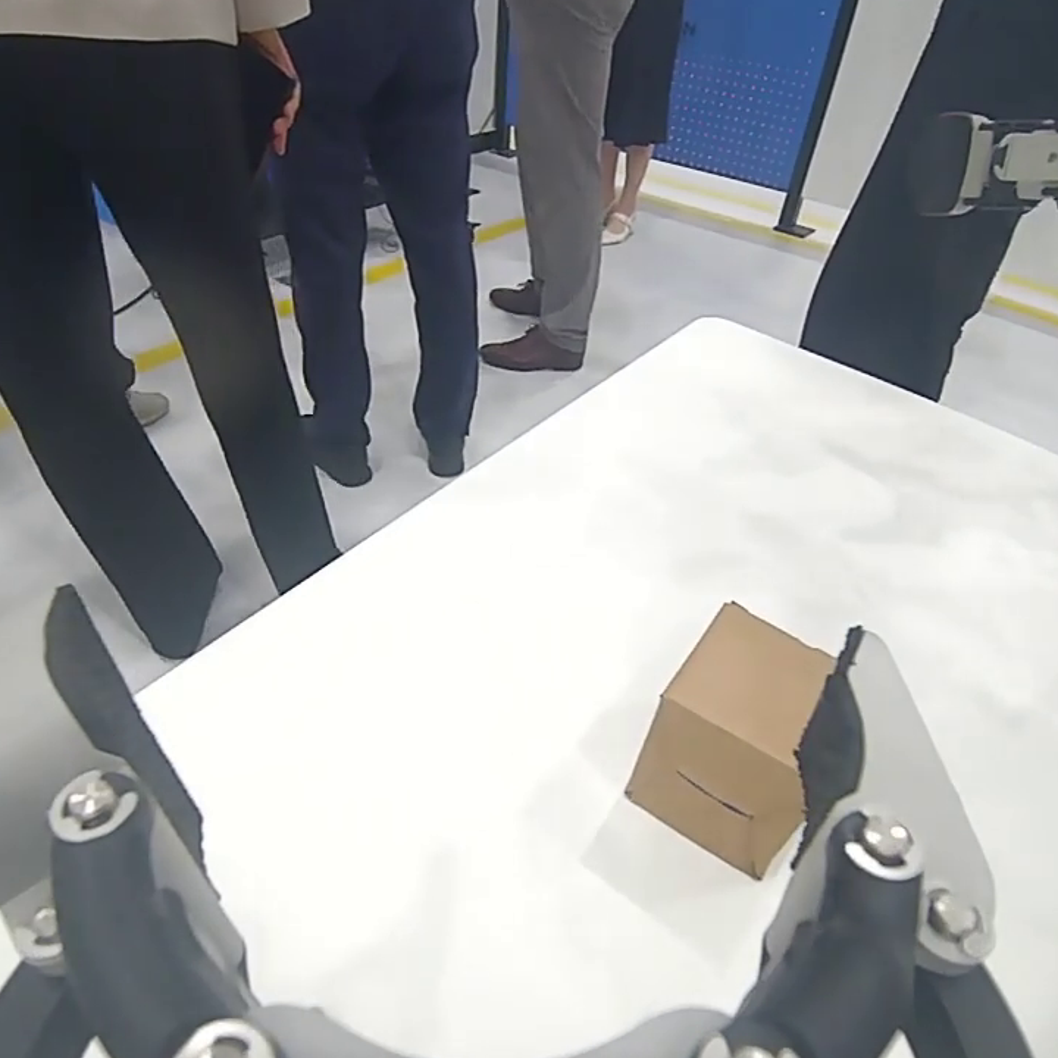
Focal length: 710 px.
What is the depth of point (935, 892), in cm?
8.0
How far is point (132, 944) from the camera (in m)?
0.069
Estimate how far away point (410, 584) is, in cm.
46.0
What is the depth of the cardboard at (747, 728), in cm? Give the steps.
Physical span ≈ 11.0 cm
Edges: (688, 837), (796, 639)
Span in the image = √((796 − 688)² + (837 − 639)²) = 226 px
Depth = focal length × physical span ÷ span in the image = 710 × 11.0 ÷ 226 = 34.6 cm
